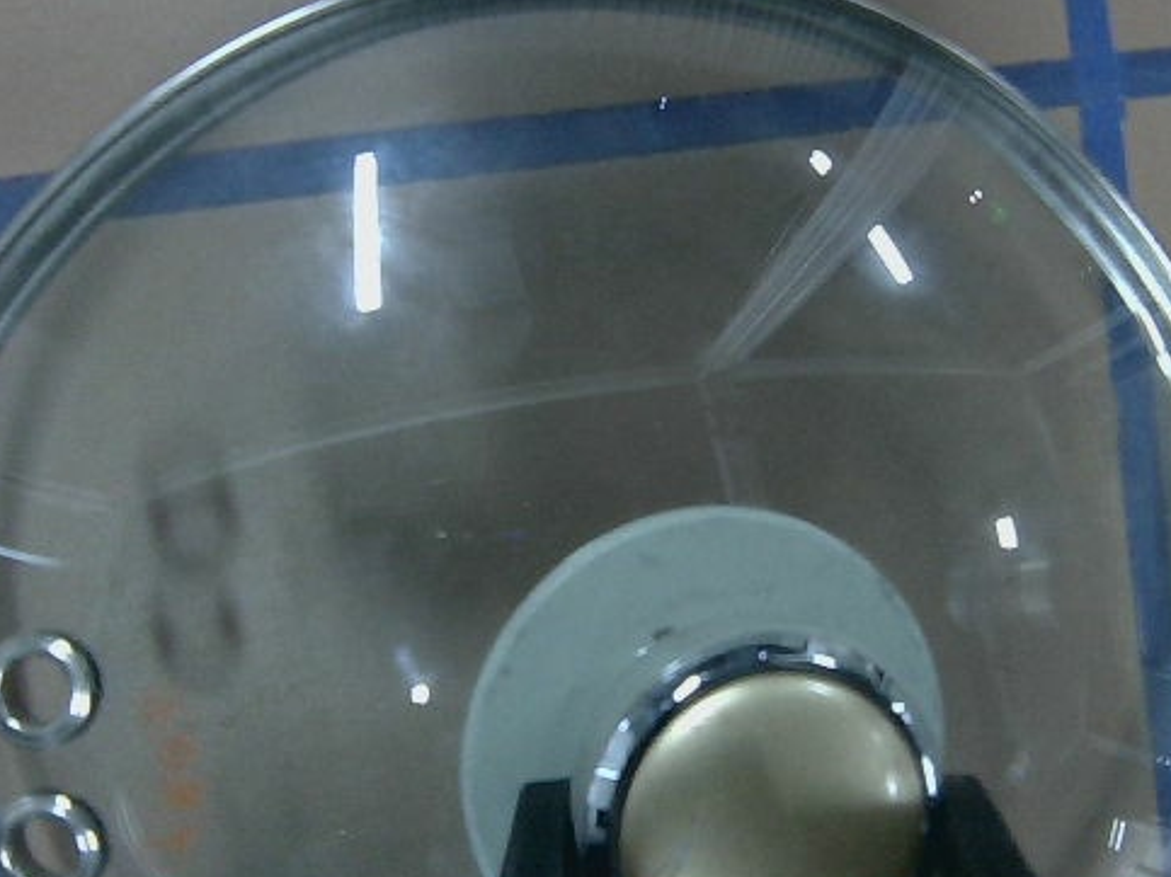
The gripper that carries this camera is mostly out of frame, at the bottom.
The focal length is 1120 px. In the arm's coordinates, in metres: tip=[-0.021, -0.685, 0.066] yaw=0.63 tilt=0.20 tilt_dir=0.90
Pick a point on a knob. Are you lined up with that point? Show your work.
Knob: at (764, 817)
Where the gripper would land: (745, 847)
Offset right in the image ~ -0.005 m
Offset up in the image ~ 0.016 m
Image right, in the arm's axes = (cos(yaw), sin(yaw)) = (cos(0.63), sin(0.63)) = (0.808, 0.589)
Image up, in the arm's axes = (-sin(yaw), cos(yaw)) = (-0.589, 0.808)
Move = offset right * image right + offset up * image up = -0.005 * (0.808, 0.589) + 0.016 * (-0.589, 0.808) = (-0.013, 0.010) m
New position = tip + move = (-0.021, -0.685) + (-0.013, 0.010) = (-0.034, -0.675) m
Length of the move = sqrt((-0.013)**2 + 0.010**2) = 0.016 m
Lined up (within 0.02 m)? 0.016 < 0.02, so yes
